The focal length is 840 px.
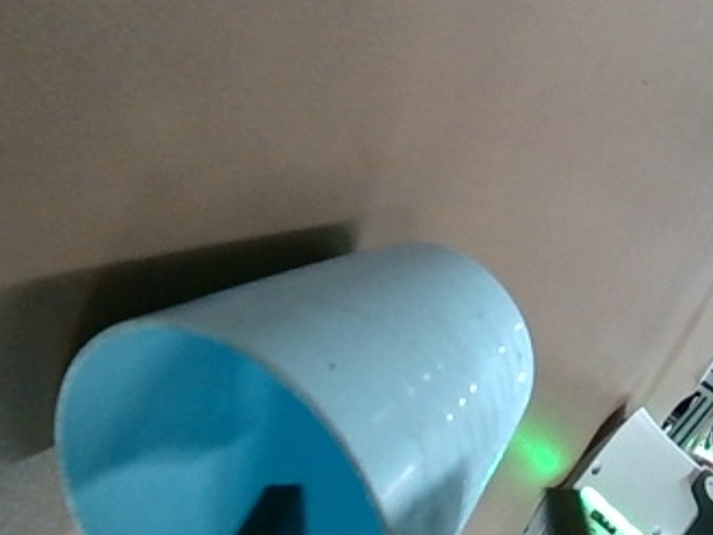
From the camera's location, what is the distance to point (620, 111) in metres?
0.31

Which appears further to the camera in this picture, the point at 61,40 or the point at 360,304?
the point at 360,304

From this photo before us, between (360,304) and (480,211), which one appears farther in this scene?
(480,211)

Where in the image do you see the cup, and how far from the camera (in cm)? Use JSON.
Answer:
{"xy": [404, 371], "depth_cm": 14.7}

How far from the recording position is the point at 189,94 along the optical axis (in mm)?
146

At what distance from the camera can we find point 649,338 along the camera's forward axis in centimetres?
70.4

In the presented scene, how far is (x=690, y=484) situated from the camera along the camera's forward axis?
2.509 feet

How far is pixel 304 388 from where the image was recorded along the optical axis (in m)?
0.13

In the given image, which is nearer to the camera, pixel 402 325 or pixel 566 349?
pixel 402 325

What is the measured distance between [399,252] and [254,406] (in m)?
0.05

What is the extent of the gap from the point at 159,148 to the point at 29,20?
0.04 meters

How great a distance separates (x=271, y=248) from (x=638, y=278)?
1.242 feet

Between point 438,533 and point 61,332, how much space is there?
7.6cm

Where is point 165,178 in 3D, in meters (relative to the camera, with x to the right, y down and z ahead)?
(-0.033, -0.016, 0.153)

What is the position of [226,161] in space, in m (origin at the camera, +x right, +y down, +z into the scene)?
(-0.024, -0.020, 0.163)

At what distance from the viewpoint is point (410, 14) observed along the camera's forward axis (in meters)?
0.18

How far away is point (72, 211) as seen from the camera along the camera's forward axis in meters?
0.14

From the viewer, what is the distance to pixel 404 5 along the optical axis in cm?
17.4
